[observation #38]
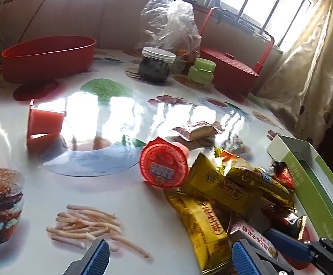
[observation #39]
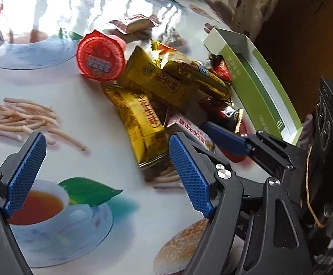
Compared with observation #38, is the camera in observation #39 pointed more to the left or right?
right
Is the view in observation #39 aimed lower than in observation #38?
yes
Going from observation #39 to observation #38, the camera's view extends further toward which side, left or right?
left
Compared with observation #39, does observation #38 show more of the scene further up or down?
up
